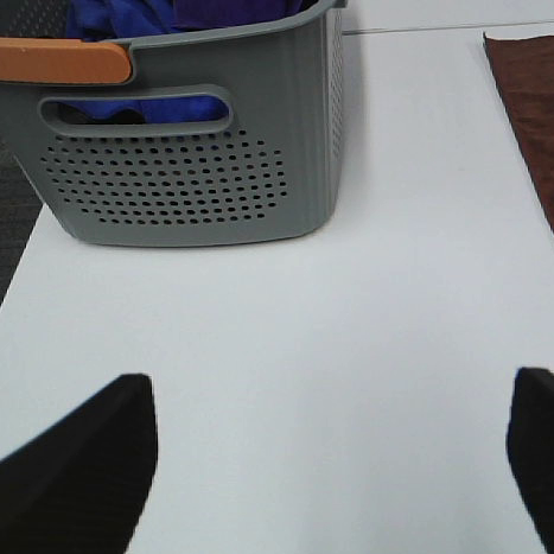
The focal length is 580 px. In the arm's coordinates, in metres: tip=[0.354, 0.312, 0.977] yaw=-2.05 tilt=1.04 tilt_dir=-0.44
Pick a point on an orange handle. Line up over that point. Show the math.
Orange handle: at (42, 57)
Where the gripper would land: below the image
Offset right in the image ≈ -0.167 m
Offset up in the image ≈ 0.249 m
Image right, in the arm's axes = (cos(yaw), sin(yaw)) = (cos(-2.05), sin(-2.05)) = (-0.461, -0.887)
Image up, in the arm's axes = (-sin(yaw), cos(yaw)) = (0.887, -0.461)
Move = offset right × image right + offset up × image up = -0.167 × (-0.461, -0.887) + 0.249 × (0.887, -0.461) = (0.298, 0.033) m
Goal = tip + move = (0.354, 0.312) + (0.298, 0.033) = (0.652, 0.345) m
Distance to move = √(0.298² + 0.033²) = 0.300 m
Lined up to begin with (within 0.02 m)? 0.300 ≥ 0.02, so no
